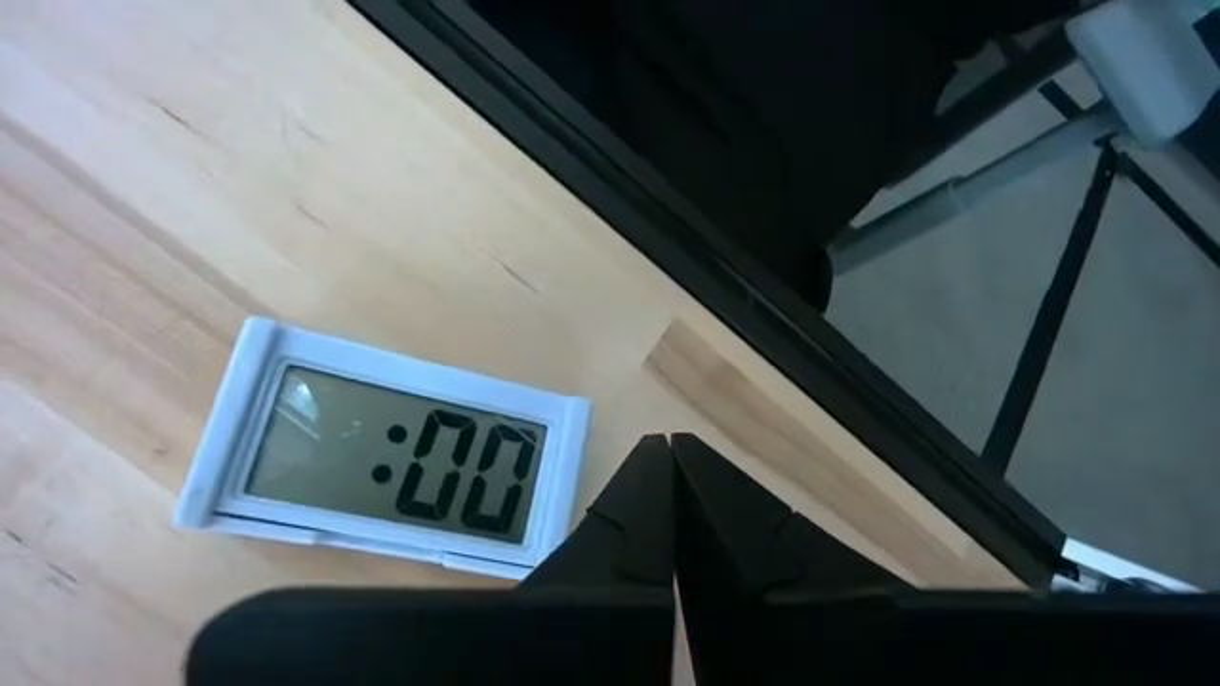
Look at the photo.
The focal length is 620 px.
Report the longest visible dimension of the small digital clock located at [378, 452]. Roughly 2.4 inches.
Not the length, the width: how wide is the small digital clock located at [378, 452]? Roughly 1.3 inches.
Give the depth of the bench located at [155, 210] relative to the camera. Roughly 4.4 inches.
